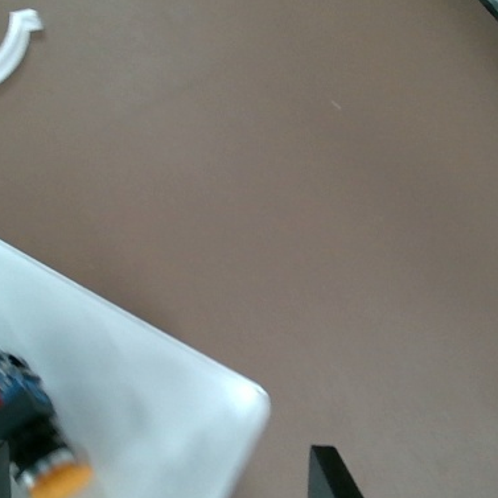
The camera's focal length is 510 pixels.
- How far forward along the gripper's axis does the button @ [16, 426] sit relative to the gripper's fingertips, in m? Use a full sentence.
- Counting only the direction the gripper points, the button @ [16, 426] is ahead of the jaw tips by 0.094 m.
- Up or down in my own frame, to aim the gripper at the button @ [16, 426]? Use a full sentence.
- To aim directly at the button @ [16, 426], the end effector must shift, in its own frame, down.
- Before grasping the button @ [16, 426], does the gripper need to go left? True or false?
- True
